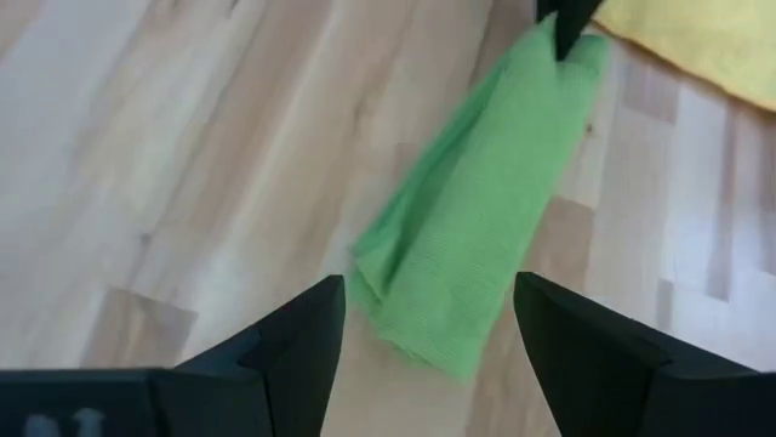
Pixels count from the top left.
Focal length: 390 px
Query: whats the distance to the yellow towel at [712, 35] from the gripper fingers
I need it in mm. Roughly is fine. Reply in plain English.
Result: The distance from the fingertips to the yellow towel at [712, 35] is 294 mm.
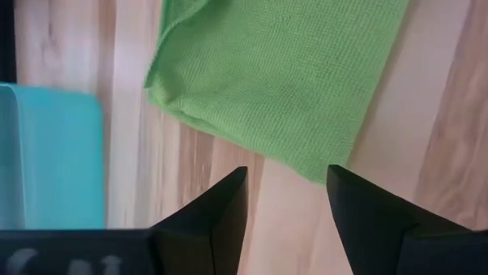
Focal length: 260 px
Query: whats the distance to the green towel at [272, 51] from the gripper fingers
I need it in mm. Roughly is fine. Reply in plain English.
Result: The distance from the fingertips to the green towel at [272, 51] is 81 mm.
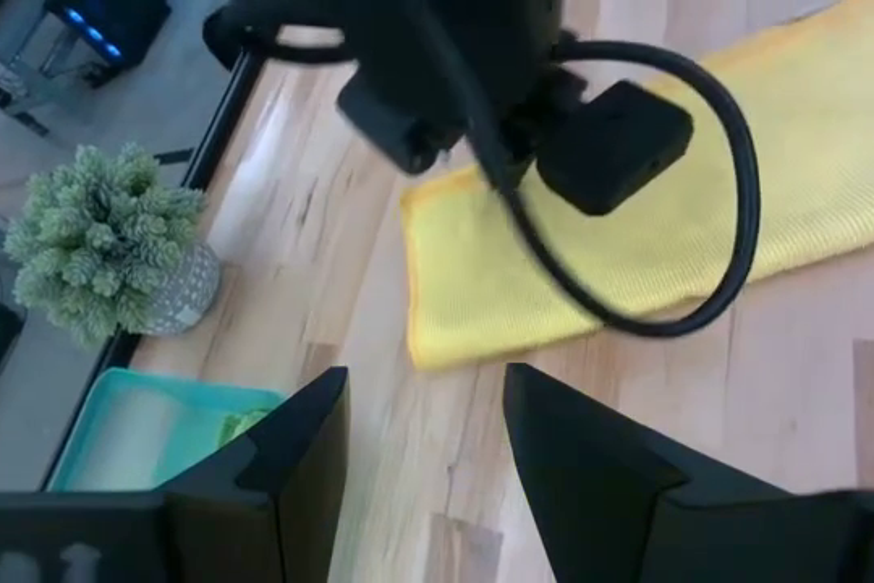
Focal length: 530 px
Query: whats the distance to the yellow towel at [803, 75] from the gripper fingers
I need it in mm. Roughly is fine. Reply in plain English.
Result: The distance from the fingertips to the yellow towel at [803, 75] is 306 mm.
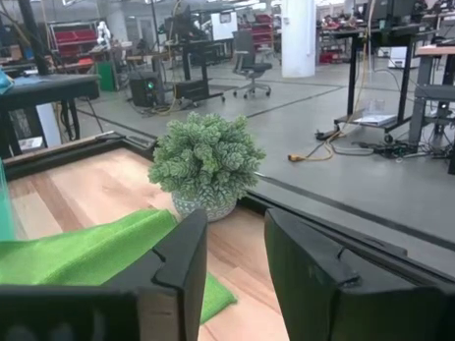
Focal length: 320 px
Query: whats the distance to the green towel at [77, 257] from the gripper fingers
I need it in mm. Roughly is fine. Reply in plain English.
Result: The distance from the fingertips to the green towel at [77, 257] is 292 mm.
